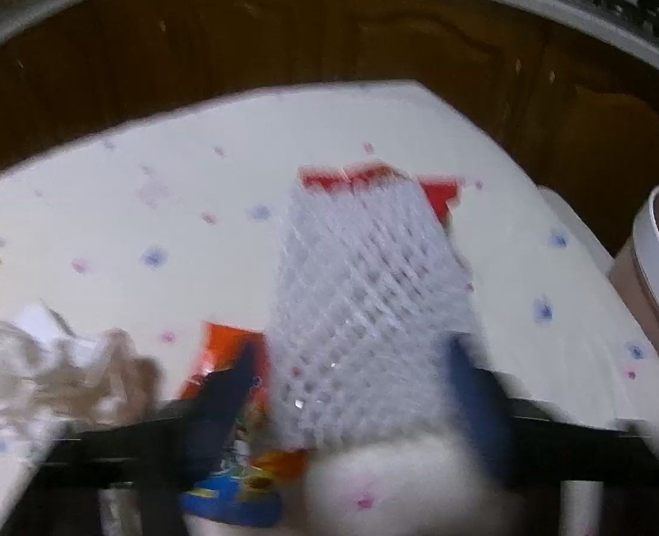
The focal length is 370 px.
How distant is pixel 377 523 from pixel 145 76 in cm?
124.9

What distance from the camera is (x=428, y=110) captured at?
0.319 meters

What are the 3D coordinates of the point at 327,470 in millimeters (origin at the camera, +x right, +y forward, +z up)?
(-2, 145, -90)

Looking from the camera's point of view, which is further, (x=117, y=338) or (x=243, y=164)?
(x=243, y=164)

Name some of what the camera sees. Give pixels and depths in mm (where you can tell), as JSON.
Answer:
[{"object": "orange snack packet", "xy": [229, 342]}, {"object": "white block", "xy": [397, 498], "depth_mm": 136}, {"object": "red wrapper", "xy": [378, 174]}, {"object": "white foam net", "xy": [368, 301]}, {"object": "flowered tablecloth", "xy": [189, 188], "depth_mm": 254}]

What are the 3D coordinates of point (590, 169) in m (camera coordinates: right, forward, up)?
(0.552, 0.617, 0.202)

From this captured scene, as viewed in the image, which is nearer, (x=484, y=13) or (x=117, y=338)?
(x=117, y=338)

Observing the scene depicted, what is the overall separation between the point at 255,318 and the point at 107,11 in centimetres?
126.5

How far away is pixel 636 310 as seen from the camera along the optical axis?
224 mm

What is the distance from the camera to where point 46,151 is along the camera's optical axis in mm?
926

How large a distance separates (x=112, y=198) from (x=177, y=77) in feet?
2.865

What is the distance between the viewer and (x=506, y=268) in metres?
0.210

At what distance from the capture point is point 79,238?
22.5cm

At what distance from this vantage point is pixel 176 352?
17.8 cm

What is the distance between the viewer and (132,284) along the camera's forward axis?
203mm

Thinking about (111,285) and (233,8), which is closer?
(111,285)

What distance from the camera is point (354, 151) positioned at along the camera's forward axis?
0.896 ft

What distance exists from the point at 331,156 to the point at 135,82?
1.108 meters
